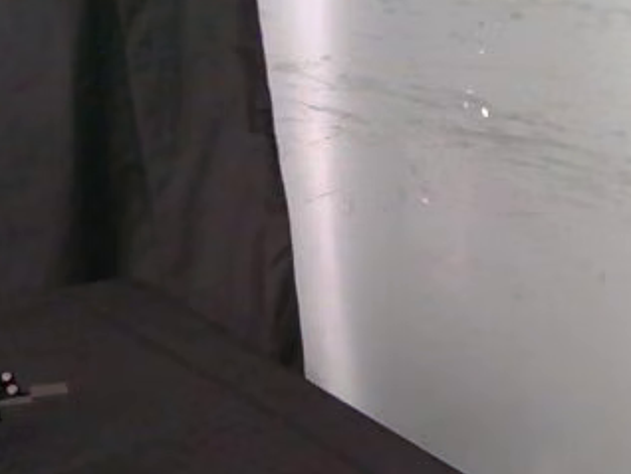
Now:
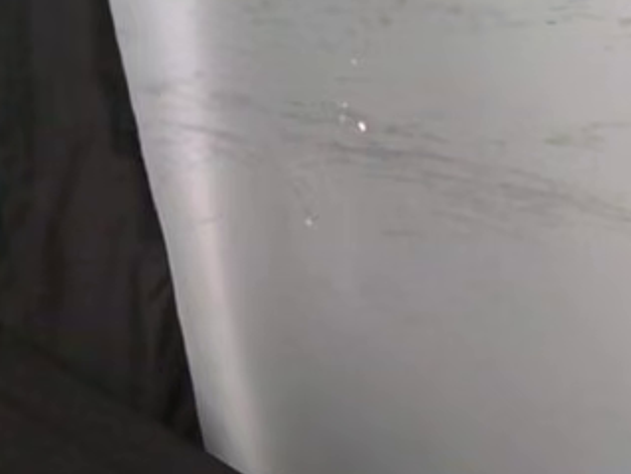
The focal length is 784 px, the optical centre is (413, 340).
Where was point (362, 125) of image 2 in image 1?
[484, 112]
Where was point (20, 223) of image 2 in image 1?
[164, 189]
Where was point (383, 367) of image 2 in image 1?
[488, 339]
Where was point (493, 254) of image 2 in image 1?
[604, 237]
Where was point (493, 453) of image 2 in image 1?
[589, 423]
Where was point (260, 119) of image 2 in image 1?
[385, 102]
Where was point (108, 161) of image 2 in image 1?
[243, 136]
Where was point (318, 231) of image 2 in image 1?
[433, 208]
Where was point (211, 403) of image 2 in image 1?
[315, 365]
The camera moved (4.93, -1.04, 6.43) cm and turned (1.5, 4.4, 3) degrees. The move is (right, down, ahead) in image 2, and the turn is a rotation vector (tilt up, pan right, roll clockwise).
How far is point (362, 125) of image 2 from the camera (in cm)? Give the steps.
In image 1: (484, 112)
Lens distortion: small
With the camera's turn undone = (484, 112) rotated by (-1.5, -4.4, -3) degrees = (412, 133)
Disparity in x = 412 - 362 = 50 px
Pixels from centre = 412 - 413 = -1 px
Depth = (focal length · move right - pixels from centre · move ahead) / disparity = (784 · 4.93 - (-1) · 6.43) / 50 = (3865.12 - (-6.43)) / 50 = 3871.55 / 50 = 77.4 cm
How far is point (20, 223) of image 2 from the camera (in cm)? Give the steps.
In image 1: (164, 189)
Lens distortion: small
With the camera's turn undone = (164, 189) rotated by (-1.5, -4.4, -3) degrees = (90, 221)
Disparity in x = 90 - 20 = 70 px
Pixels from centre = 90 - 413 = -323 px
Depth = (focal length · move right - pixels from centre · move ahead) / disparity = (784 · 4.93 - (-323) · 6.43) / 70 = (3865.12 - (-2076.89)) / 70 = 5942.01 / 70 = 84.9 cm
